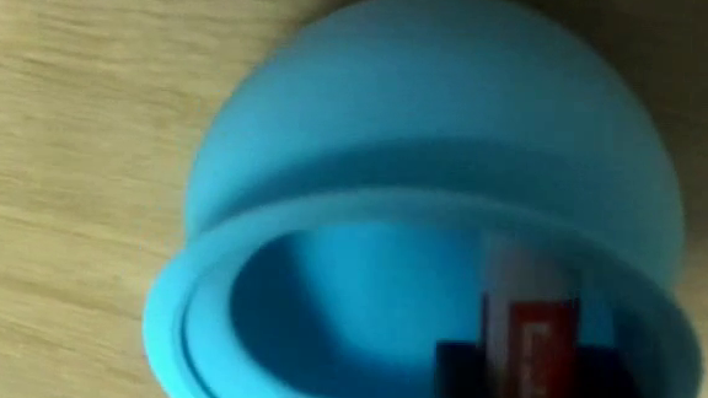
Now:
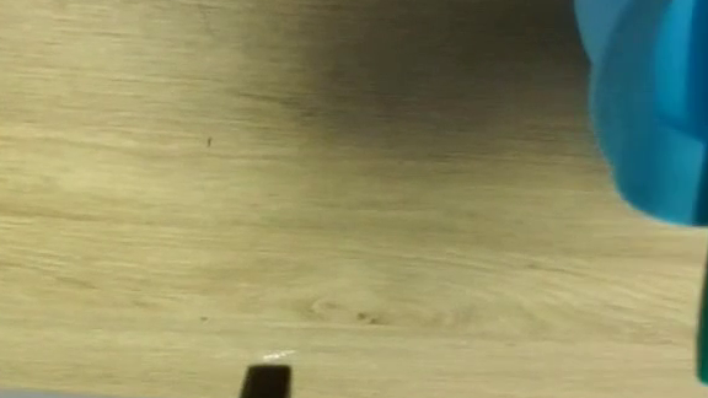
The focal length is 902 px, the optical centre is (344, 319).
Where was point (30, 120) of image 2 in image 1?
[107, 223]
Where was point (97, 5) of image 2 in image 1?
[198, 130]
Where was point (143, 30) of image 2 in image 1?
hidden
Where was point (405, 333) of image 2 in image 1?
out of view
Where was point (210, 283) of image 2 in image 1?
out of view
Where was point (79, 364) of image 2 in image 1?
out of view
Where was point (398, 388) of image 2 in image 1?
out of view
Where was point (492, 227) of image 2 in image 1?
out of view
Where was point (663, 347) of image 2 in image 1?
out of view
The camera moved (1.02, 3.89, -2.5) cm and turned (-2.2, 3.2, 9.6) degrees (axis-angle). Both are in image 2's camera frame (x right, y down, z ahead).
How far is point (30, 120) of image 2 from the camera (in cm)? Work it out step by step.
Same point in image 1: (107, 223)
Lens distortion: small
With the camera's turn undone = (107, 223) rotated by (2.2, -3.2, -9.6) degrees = (35, 232)
Parallax in y = 232 - 120 = 112 px
Pixels from centre = 232 - 319 = -87 px
Depth = (focal length · move down - pixels from centre · move ahead) / parallax = (902 · 3.89 - (-87) · (-2.5)) / 112 = (3508.78 - 217.5) / 112 = 3291.28 / 112 = 29.4 cm
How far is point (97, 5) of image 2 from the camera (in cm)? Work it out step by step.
Same point in image 1: (198, 130)
Lens distortion: small
With the camera's turn undone = (198, 130) rotated by (2.2, -3.2, -9.6) degrees = (111, 123)
Parallax in y = 123 - 5 = 118 px
Pixels from centre = 123 - 319 = -196 px
Depth = (focal length · move down - pixels from centre · move ahead) / parallax = (902 · 3.89 - (-196) · (-2.5)) / 118 = (3508.78 - 490) / 118 = 3018.78 / 118 = 25.6 cm
